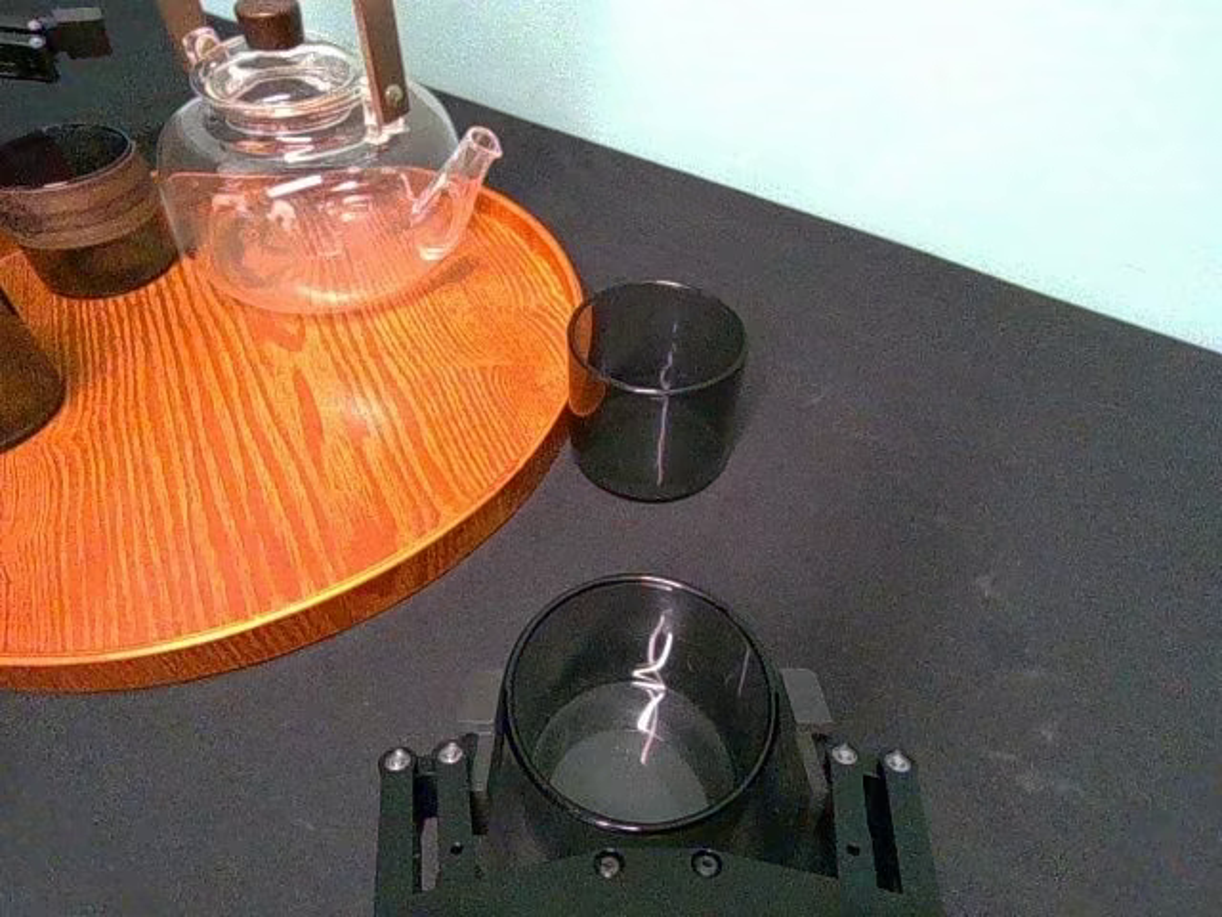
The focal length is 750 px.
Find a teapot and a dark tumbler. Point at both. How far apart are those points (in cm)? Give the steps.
Teapot: at (308, 195), depth ≈ 32.3 cm
Dark tumbler: at (655, 348), depth ≈ 31.6 cm
Gap in the image plane ≈ 16.4 cm
Depth gap = 32.3 - 31.6 = 0.7 cm
Straight-line distance = √(gap in the image plane² + depth gap²) = √(16.4² + 0.7²) = 16.4 cm
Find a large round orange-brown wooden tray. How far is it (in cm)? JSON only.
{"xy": [249, 478], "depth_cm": 29.4}
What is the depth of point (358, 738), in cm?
22.7
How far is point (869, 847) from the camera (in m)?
0.141
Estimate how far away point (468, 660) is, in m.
0.246
